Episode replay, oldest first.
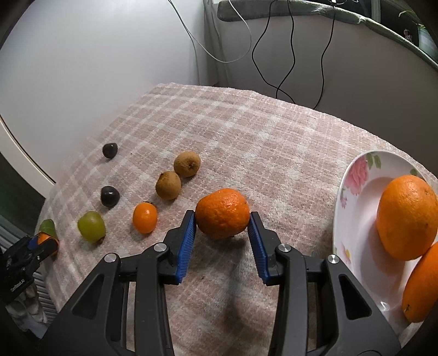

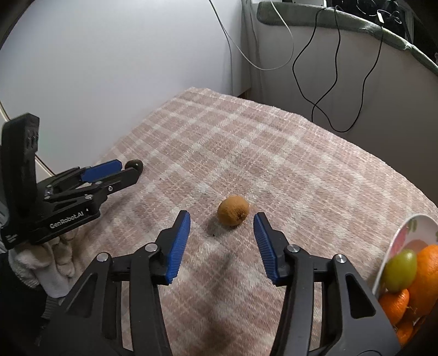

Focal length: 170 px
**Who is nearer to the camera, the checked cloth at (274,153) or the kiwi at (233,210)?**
kiwi

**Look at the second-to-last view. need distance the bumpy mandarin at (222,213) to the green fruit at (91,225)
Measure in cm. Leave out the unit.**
13.6

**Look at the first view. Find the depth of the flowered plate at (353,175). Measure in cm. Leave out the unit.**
10.9

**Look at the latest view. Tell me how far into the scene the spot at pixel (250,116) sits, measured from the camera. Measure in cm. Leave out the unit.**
24.0

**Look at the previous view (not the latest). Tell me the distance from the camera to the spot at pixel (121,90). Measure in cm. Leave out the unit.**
30.7

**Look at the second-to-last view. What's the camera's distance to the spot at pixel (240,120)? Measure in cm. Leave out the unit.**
21.6

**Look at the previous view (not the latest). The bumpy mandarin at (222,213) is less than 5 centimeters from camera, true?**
no

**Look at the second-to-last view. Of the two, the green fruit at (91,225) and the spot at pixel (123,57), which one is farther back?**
spot at pixel (123,57)

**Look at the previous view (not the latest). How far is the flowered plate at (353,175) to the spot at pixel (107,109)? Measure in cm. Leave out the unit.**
43.4

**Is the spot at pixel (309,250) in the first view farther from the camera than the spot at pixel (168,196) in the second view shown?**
no

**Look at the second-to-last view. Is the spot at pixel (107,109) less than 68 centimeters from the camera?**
yes

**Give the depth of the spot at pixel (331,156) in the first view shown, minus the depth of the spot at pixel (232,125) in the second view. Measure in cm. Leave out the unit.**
-7.3

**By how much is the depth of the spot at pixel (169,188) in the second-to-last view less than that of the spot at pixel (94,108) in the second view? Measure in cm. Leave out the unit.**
7.3

